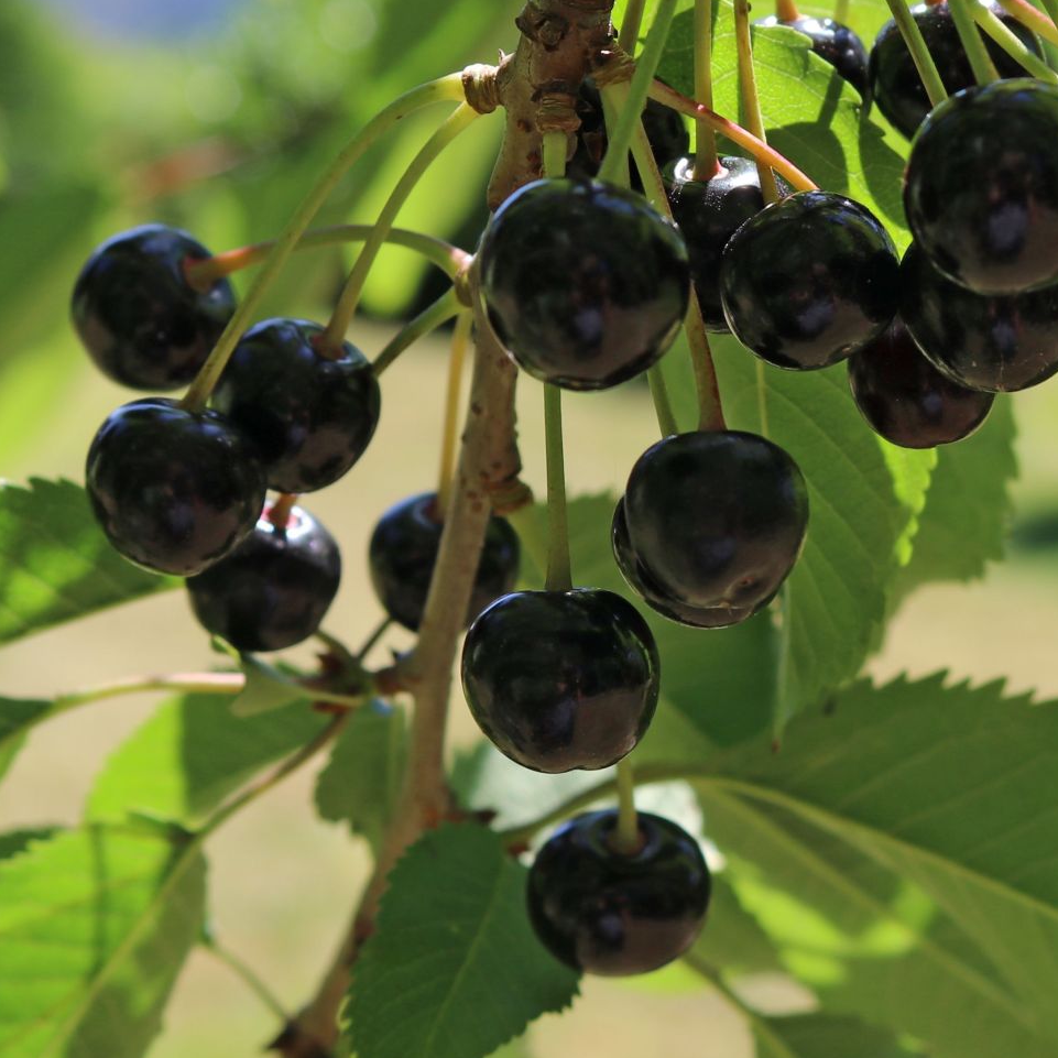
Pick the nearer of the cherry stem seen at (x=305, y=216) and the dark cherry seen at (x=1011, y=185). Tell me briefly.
The dark cherry, by the look of it.
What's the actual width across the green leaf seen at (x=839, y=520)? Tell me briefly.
1.3 inches or so.
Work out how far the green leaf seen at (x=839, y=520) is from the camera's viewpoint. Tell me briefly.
Roughly 10.4 inches from the viewpoint.
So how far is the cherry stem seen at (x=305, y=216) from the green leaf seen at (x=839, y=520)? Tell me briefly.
approx 2.5 inches
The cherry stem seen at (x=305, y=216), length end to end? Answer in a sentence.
I make the cherry stem seen at (x=305, y=216) about 1.7 inches.
